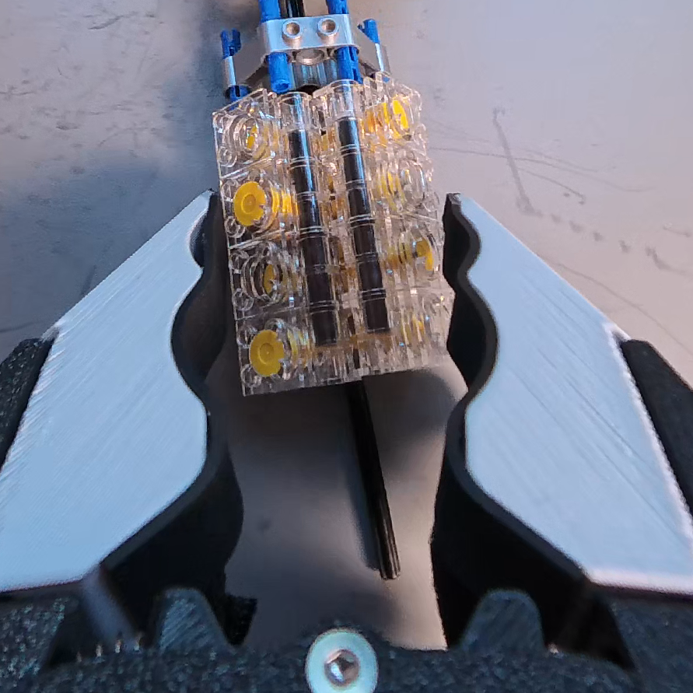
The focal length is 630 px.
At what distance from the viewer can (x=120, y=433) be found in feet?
0.260

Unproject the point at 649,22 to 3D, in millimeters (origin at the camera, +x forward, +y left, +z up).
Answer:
(174, -88, 97)

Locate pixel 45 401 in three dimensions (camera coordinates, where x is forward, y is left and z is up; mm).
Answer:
(83, 40, -6)

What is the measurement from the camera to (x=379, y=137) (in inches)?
5.35

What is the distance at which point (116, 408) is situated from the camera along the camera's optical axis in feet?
0.272

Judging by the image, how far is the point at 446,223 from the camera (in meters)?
0.134

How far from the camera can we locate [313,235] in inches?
5.26

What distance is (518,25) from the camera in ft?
0.553

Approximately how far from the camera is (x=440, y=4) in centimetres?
16.7

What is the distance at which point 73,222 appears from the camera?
149mm

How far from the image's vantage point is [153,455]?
0.077 metres

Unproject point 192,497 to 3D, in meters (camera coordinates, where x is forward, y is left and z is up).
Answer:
(0.072, 0.017, -0.016)
